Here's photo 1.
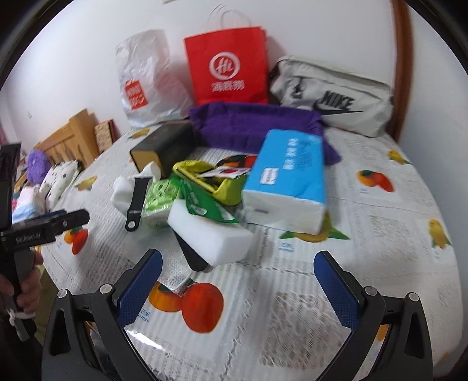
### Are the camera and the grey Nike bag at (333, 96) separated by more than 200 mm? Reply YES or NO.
YES

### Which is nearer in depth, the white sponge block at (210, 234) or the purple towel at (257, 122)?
The white sponge block

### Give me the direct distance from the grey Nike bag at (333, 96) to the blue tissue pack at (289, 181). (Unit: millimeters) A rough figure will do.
357 mm

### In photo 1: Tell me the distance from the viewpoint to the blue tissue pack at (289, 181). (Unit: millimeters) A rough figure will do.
183 mm

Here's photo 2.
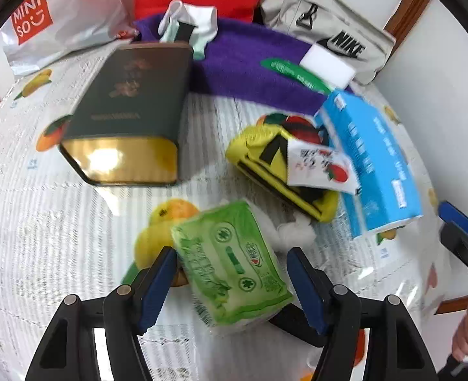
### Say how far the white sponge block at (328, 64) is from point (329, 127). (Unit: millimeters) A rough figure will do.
131 mm

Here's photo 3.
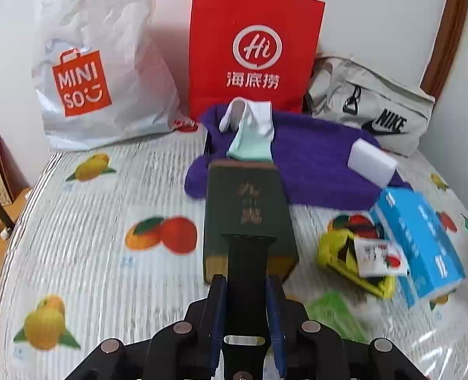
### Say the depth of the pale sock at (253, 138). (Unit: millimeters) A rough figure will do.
368 mm

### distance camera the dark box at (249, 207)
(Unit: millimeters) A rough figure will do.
216 mm

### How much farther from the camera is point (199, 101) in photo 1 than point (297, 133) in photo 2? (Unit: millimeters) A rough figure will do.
326 mm

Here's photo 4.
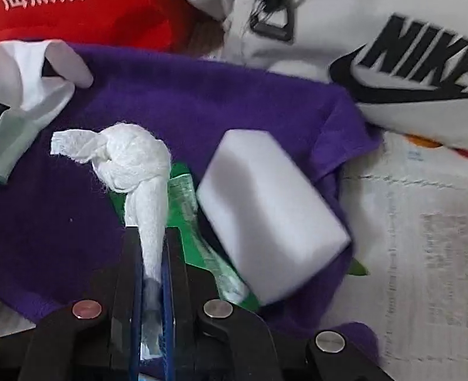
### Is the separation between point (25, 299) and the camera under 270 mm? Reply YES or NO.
YES

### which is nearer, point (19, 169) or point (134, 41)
Point (19, 169)

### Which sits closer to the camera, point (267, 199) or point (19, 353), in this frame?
Point (19, 353)

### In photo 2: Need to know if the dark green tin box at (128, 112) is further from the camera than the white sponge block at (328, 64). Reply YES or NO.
NO

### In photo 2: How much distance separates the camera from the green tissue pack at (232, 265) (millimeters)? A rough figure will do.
108 mm

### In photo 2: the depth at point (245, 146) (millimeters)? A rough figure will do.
151 mm

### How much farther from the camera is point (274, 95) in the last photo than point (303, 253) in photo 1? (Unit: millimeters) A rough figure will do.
75 mm

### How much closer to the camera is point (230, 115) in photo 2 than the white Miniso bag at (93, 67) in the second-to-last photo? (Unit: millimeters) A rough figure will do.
55 mm

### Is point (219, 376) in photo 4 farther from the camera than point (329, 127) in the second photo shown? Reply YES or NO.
NO

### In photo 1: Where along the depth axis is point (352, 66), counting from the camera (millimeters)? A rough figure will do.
396 mm

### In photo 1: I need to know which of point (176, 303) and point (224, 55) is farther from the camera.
Point (224, 55)

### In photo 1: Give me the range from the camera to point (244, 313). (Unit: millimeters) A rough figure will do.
145 mm

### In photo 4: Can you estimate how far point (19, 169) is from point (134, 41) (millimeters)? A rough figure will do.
149 mm

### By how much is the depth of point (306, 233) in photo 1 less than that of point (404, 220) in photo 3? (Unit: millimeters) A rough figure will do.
39 mm

